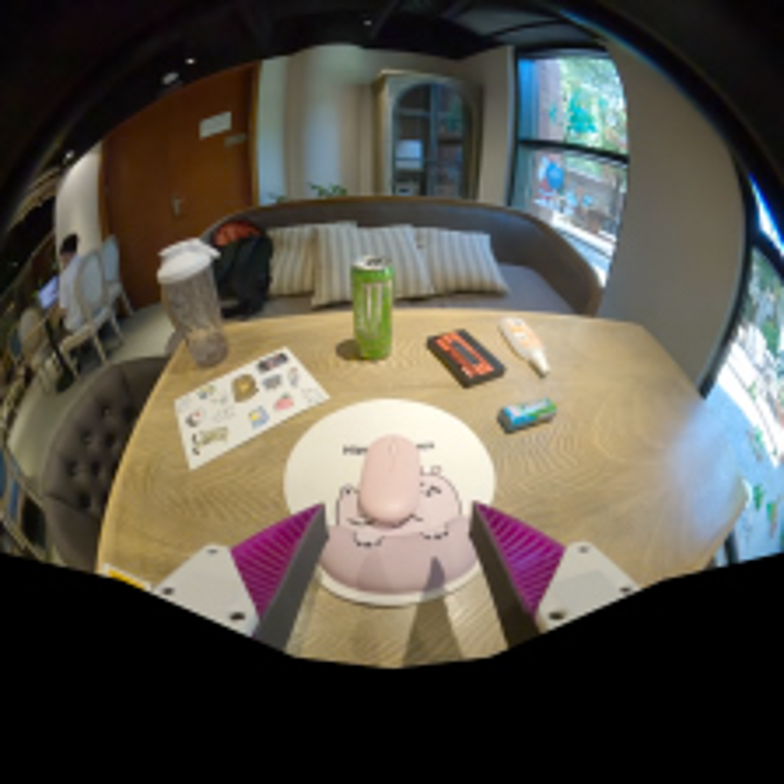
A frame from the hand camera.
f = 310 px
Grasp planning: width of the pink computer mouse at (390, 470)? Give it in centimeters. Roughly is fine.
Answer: The pink computer mouse at (390, 470): about 6 cm.
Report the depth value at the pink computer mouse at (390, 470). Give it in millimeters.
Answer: Close to 319 mm.
